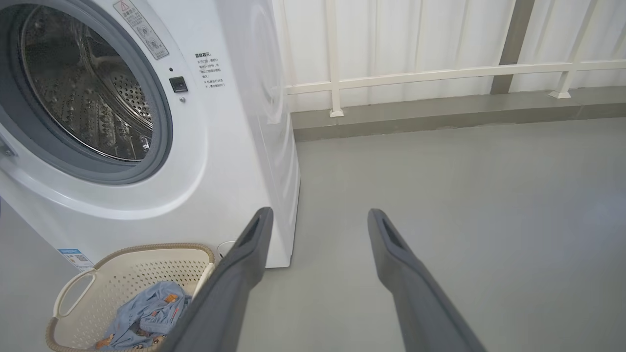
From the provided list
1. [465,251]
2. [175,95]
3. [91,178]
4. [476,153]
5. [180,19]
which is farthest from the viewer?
[476,153]

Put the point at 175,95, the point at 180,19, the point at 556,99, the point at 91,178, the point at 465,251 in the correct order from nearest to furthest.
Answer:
the point at 180,19 < the point at 175,95 < the point at 91,178 < the point at 465,251 < the point at 556,99

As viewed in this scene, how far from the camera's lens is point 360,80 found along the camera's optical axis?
3.517 ft

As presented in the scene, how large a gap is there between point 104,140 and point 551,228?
1077mm

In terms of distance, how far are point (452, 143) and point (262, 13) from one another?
0.864m

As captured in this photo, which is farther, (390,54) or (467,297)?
(390,54)

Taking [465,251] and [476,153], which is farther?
[476,153]

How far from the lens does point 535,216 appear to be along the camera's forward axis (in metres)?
0.623

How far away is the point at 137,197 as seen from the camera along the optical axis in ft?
1.560

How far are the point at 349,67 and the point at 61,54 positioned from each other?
976 mm

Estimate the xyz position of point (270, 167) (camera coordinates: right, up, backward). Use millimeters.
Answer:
(-78, 14, -466)

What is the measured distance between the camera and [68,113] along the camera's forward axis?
472mm

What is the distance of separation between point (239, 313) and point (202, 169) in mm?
395

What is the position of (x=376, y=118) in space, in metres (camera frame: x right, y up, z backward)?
(0.308, 0.269, -1.155)

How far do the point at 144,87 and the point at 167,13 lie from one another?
117mm

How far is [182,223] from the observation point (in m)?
0.491

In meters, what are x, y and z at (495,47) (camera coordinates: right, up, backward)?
(0.806, 0.558, -1.030)

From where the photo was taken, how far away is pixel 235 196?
0.445 meters

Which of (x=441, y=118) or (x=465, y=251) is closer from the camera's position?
(x=465, y=251)

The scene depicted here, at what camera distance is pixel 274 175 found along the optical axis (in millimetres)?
492

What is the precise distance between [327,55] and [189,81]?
2.811ft

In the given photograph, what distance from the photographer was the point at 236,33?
0.340 meters

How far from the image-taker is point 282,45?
1.025 m
